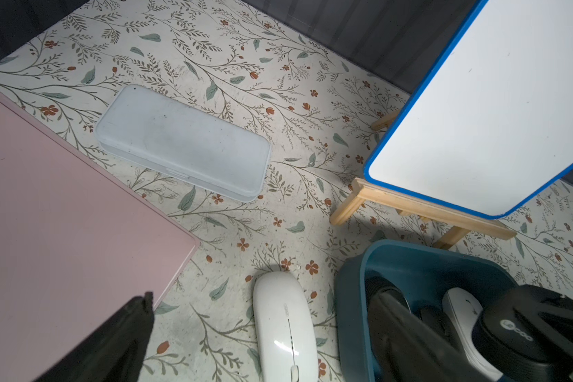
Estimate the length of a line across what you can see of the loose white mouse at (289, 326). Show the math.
Actual size ≈ 5.8 cm
Opposite edges: (256, 331), (312, 324)
Apparent size = √((312 - 256)² + (331 - 324)²) = 56 px
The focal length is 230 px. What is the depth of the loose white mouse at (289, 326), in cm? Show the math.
Distance = focal length · actual size / apparent size = 230 · 5.8 / 56 = 23.8 cm
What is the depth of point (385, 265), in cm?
31.5
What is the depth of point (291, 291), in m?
0.246
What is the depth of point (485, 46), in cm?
18.5
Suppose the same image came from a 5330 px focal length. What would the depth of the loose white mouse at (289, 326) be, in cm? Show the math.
Distance = focal length · actual size / apparent size = 5330 · 5.8 / 56 = 552.0 cm
